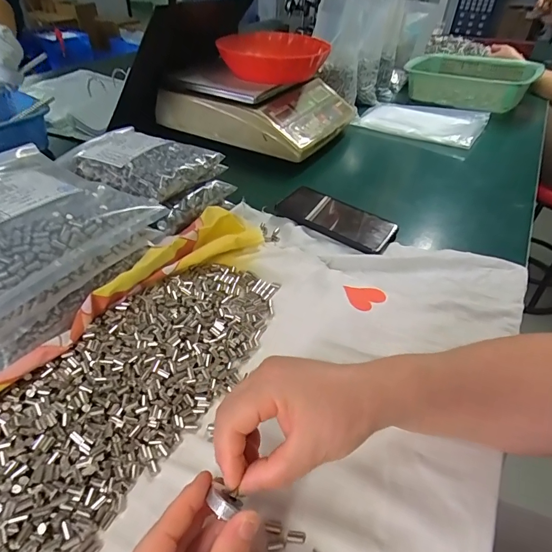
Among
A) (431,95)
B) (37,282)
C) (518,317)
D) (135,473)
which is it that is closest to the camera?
(135,473)

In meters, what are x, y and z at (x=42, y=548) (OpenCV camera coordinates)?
(-0.148, 0.173, 0.245)

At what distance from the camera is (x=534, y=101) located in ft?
3.23

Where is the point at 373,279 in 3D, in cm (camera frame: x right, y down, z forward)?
(11.6, 0.5, 46.0)

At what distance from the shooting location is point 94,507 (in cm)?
26.4

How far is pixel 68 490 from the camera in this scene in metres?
0.27

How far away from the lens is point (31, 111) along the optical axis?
64.5cm

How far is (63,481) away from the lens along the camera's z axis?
0.877 ft

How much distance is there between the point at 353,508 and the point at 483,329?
0.23 meters

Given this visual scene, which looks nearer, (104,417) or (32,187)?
(104,417)

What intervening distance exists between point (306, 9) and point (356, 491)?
154.8 centimetres

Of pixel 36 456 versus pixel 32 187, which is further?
pixel 32 187

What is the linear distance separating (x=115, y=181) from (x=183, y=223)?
0.09 metres

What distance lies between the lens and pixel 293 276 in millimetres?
452

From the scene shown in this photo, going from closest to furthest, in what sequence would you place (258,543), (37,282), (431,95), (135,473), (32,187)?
(258,543)
(135,473)
(37,282)
(32,187)
(431,95)

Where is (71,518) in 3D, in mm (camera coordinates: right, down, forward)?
(-136, 162, 258)

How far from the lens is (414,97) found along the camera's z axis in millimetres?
992

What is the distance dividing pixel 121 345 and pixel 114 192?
0.530 ft

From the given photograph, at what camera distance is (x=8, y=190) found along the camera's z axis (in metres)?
0.37

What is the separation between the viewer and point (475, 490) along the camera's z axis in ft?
0.93

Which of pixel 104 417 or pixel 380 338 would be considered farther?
pixel 380 338

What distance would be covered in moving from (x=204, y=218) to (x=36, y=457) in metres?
0.30

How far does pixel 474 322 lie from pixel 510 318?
0.04 m
